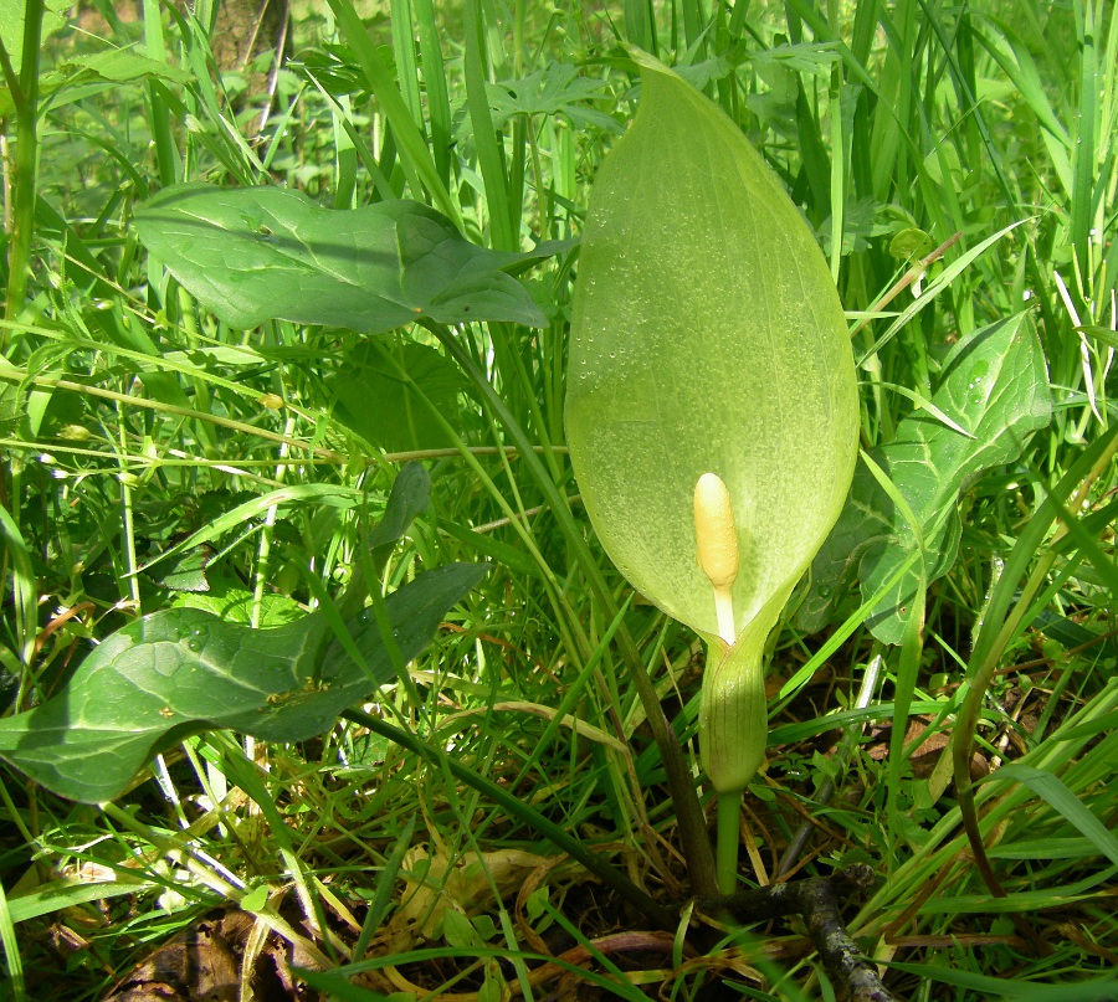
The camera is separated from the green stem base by 47 centimetres.
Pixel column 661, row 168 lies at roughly 48 centimetres from the camera.
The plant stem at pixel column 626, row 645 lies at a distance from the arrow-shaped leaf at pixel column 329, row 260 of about 17 centimetres.
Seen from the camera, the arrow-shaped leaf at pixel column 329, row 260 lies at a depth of 52 centimetres.
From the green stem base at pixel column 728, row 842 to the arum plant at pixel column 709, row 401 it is 14 centimetres.
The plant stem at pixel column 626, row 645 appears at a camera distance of 48 centimetres.
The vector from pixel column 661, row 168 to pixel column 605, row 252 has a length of 3 centimetres.
